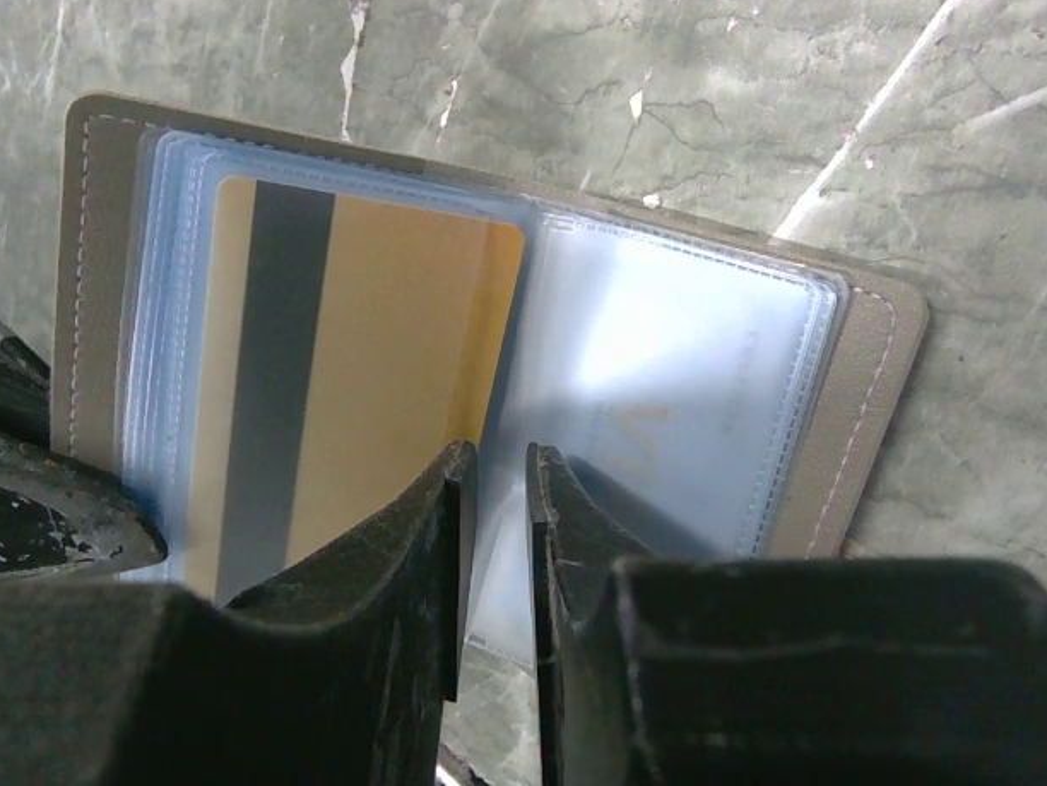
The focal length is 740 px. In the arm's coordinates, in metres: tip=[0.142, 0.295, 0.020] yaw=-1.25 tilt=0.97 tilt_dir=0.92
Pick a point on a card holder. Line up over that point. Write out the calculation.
Card holder: at (710, 350)
Where the gripper would land: (545, 452)
Error right in the image ≈ 0.040 m
Error up in the image ≈ 0.026 m
Image right, in the arm's axes = (cos(yaw), sin(yaw)) = (cos(-1.25), sin(-1.25)) = (0.315, -0.949)
Image up, in the arm's axes = (-sin(yaw), cos(yaw)) = (0.949, 0.315)
Move = error right × image right + error up × image up = 0.040 × (0.315, -0.949) + 0.026 × (0.949, 0.315) = (0.037, -0.030) m
New position = tip + move = (0.142, 0.295) + (0.037, -0.030) = (0.179, 0.265) m
Distance to move = √(0.037² + (-0.030)²) = 0.048 m
Lined up to begin with (within 0.02 m)? 0.048 ≥ 0.02, so no
